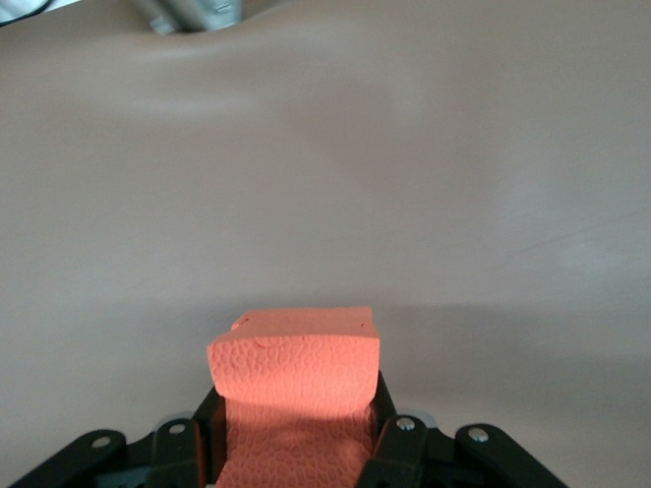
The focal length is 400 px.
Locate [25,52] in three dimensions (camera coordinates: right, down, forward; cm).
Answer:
(-30.8, -19.7, 39.8)

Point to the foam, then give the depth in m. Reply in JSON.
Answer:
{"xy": [295, 380], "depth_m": 0.133}

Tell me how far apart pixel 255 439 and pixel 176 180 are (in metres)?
0.265

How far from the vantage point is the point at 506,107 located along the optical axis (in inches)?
11.30

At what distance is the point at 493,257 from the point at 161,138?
0.295 m

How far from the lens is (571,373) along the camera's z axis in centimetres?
25.9

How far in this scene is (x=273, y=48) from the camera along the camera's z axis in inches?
13.18

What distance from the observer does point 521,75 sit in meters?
0.287

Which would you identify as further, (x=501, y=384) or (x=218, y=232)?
(x=218, y=232)

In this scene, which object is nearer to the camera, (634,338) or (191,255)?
(634,338)

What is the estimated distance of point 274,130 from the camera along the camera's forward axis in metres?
0.326

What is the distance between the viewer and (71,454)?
0.333ft

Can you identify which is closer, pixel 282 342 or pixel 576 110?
pixel 282 342

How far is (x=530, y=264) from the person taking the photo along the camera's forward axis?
0.272m

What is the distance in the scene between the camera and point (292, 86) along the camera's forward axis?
327 mm

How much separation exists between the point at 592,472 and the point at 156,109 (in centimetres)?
43.6

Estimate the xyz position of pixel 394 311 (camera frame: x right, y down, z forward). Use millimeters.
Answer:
(48, 48, 289)

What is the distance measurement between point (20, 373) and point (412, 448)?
15.74 inches
